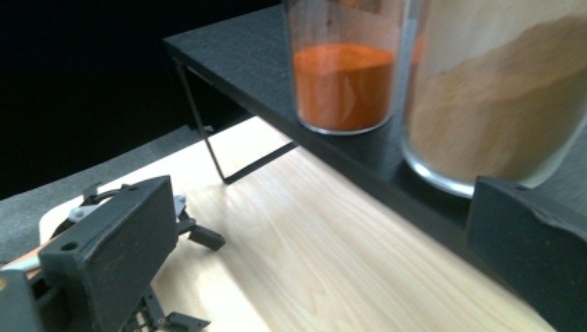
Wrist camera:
What depth does the camera see the orange powder jar near (342, 76) at? No need to be exact. Spell it out. It may not be in the frame, in which case answer "missing".
Answer: fifteen centimetres
I'd like to know the distance between the spot at (254, 314) and the spot at (353, 141). No need to be exact. Spell it out.
Answer: twenty-one centimetres
i need the depth for the spot at (233, 298)
No need to be exact. Spell it out.
Answer: thirty centimetres
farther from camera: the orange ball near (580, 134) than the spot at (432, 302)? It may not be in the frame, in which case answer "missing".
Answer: missing
